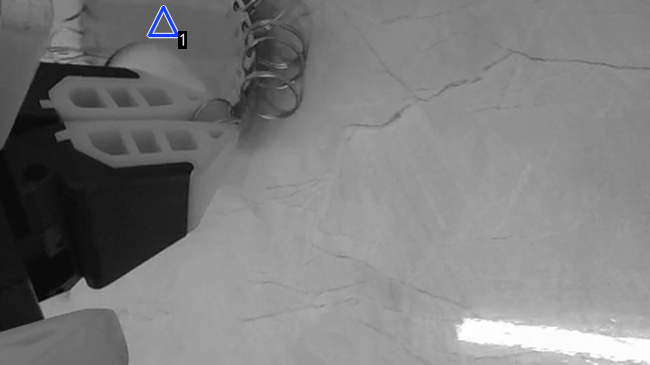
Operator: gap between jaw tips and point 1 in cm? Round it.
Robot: about 21 cm
